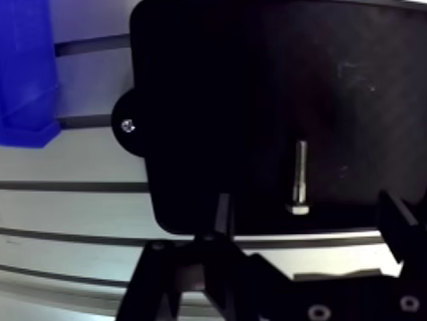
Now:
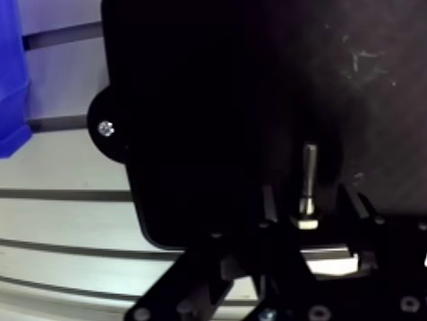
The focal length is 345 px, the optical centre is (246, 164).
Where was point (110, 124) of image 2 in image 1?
[132, 122]
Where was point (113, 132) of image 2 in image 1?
[134, 129]
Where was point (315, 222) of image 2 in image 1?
[306, 208]
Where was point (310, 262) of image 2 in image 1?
[303, 249]
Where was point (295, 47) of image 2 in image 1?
[290, 59]
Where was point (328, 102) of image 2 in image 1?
[316, 105]
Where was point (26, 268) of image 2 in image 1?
[40, 258]
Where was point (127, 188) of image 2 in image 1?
[145, 180]
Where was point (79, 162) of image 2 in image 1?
[100, 156]
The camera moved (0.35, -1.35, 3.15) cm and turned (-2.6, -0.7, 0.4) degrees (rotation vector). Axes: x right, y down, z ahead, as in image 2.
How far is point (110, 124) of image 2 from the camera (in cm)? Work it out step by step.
In image 1: (132, 122)
Lens distortion: too large to triangulate
Estimated depth ≈ 16.7 cm
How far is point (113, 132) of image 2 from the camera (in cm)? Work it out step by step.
In image 1: (134, 129)
Lens distortion: too large to triangulate
Estimated depth ≈ 16.9 cm
